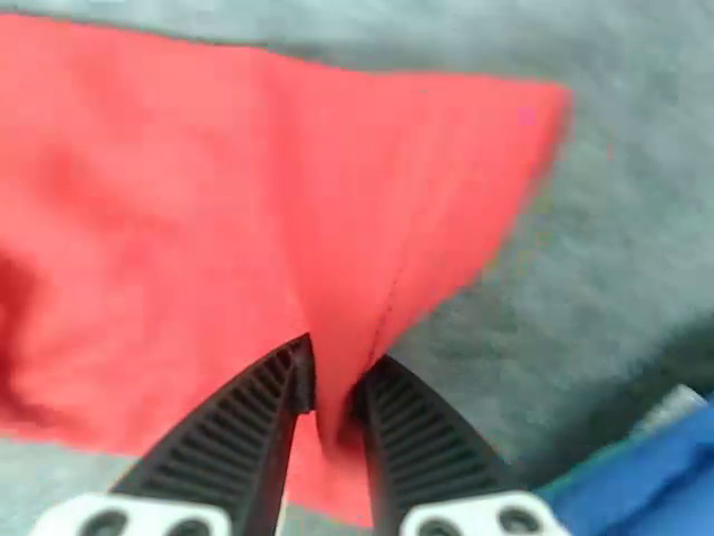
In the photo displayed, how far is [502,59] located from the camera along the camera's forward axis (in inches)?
6.41

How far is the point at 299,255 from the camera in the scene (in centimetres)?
16.7

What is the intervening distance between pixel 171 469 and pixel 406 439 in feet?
0.136

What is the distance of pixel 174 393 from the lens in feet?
0.586

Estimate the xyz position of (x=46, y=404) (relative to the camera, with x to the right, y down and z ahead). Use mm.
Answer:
(-114, 48, 178)

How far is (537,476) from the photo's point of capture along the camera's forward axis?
0.210 meters

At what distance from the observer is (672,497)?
15.0 centimetres

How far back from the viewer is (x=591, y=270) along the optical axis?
185mm

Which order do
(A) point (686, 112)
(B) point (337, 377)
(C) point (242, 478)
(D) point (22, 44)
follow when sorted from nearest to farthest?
(C) point (242, 478)
(B) point (337, 377)
(D) point (22, 44)
(A) point (686, 112)

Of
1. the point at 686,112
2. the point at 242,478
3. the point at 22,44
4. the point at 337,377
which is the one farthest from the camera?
the point at 686,112

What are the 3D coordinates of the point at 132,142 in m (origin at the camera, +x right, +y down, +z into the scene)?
(-0.072, -0.039, 0.155)

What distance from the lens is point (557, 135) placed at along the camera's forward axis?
17.0 centimetres

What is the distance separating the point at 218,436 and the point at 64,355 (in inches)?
4.39

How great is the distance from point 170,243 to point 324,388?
7.7cm

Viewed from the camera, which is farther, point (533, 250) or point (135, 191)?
point (533, 250)

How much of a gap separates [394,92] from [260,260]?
6.9 centimetres

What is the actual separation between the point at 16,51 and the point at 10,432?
0.133 m

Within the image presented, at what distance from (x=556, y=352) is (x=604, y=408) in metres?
0.034

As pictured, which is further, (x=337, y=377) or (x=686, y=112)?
(x=686, y=112)

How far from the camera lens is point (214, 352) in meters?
0.175

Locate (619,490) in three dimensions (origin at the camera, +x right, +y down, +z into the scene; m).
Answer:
(0.079, 0.069, 0.158)

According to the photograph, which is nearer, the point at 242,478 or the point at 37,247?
the point at 242,478

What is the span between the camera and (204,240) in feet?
0.541
